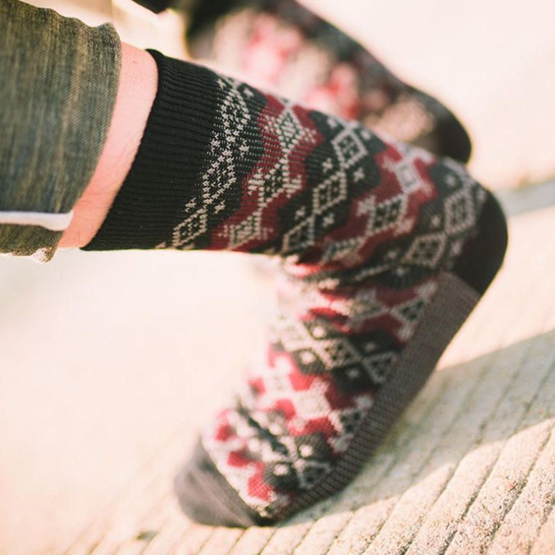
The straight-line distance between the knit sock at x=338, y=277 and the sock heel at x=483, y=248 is 4.1 inches.
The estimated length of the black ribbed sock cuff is 3.9 inches.
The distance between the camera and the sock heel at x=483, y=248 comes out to 21.3 inches.
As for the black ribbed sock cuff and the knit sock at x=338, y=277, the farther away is the knit sock.
